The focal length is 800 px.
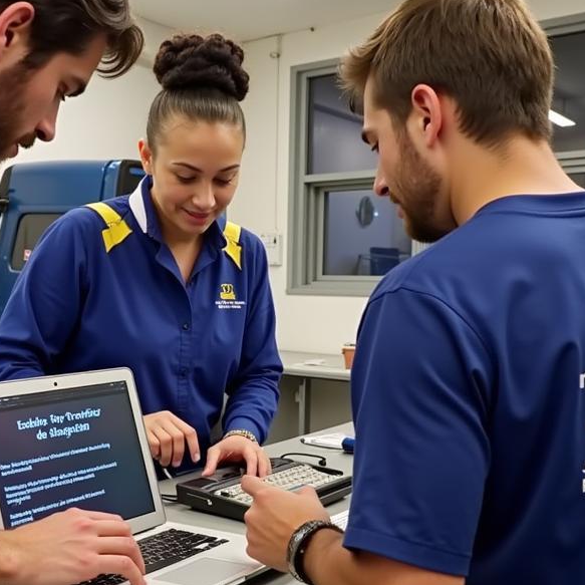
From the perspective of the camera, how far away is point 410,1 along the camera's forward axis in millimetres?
962

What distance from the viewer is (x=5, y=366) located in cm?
138

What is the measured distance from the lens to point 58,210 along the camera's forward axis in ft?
11.4

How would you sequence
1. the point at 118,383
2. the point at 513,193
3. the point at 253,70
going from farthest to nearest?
the point at 253,70, the point at 118,383, the point at 513,193

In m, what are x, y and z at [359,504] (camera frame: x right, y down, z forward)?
(0.06, 0.20, 0.74)

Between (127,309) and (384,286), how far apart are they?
0.83 metres

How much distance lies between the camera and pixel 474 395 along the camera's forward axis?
72 cm

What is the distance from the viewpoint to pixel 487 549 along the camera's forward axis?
761 mm

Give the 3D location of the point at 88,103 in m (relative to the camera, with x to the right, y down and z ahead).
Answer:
(-1.19, -1.10, 4.65)

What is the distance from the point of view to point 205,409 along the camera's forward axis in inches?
63.6

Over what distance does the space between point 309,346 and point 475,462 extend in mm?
4254

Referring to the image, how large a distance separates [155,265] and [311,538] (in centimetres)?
84

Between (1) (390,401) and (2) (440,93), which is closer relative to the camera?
(1) (390,401)

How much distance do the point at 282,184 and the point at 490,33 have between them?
13.9 ft

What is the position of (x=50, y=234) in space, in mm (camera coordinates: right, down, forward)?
(-468, -112, 1528)

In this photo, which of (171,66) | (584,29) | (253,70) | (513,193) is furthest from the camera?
(253,70)

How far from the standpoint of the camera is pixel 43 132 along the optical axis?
36.0 inches

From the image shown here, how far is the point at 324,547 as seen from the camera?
2.73 ft

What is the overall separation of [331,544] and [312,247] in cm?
436

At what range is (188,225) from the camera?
5.25 feet

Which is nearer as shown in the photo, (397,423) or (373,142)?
(397,423)

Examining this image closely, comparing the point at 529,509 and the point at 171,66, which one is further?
the point at 171,66

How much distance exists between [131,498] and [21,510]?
0.64ft
